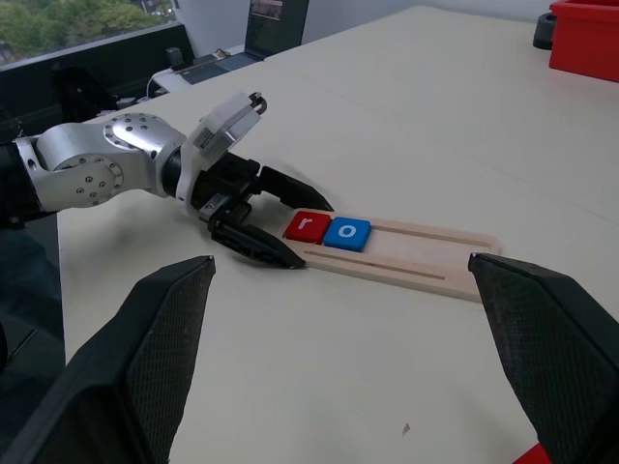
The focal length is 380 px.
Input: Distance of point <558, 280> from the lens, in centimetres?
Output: About 7.5 cm.
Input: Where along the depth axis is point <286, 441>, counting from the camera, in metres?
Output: About 0.208 m.
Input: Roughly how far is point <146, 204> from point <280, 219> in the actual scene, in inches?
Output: About 6.3 in.
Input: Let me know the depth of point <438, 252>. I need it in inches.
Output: About 11.3 in.
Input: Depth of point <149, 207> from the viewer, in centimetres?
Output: About 40.7 cm.
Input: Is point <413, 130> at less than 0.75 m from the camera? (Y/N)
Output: Y.
